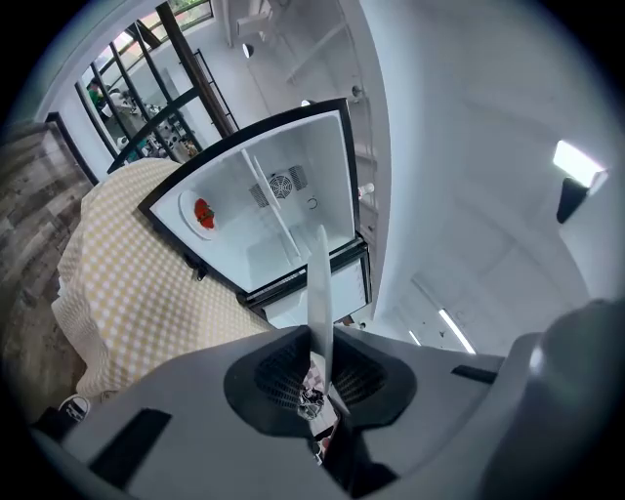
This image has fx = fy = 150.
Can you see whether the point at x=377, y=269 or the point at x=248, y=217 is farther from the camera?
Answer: The point at x=377, y=269.
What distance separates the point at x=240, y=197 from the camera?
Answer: 18.0 inches.
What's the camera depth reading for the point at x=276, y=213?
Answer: 14.4 inches.
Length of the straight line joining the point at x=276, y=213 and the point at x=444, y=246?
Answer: 126.8 inches.
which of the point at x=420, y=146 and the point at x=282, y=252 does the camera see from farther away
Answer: The point at x=420, y=146.
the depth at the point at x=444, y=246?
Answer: 89.7 inches.
